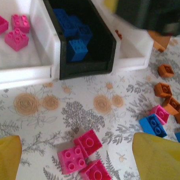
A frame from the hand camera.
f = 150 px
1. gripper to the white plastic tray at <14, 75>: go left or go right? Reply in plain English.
With respect to the fingers, the white plastic tray at <14, 75> is located on the left.
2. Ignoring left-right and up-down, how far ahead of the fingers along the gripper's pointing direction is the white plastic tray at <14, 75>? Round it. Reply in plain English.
In the pointing direction, the distance still to close between the jaws and the white plastic tray at <14, 75> is 14 centimeters.
